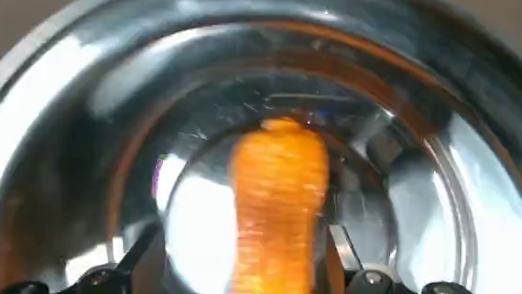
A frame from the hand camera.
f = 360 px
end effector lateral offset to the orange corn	right 1.5 cm
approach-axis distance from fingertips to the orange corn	1.2 cm
